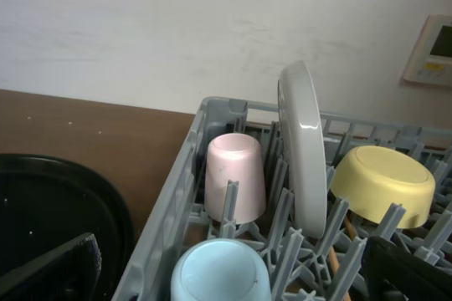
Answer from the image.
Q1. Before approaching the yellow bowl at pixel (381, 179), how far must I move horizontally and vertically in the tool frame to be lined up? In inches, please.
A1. right: 6.4 in and down: 3.0 in

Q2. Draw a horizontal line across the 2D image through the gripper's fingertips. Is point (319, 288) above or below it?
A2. below

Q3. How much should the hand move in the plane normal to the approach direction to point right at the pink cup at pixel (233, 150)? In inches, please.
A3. right: 0.2 in and down: 1.8 in

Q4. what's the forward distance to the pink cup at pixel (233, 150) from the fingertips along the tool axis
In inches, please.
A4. 7.3 in

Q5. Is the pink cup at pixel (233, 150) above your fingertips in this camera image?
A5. yes

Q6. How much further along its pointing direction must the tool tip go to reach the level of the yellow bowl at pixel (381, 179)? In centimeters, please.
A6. 17.9 cm

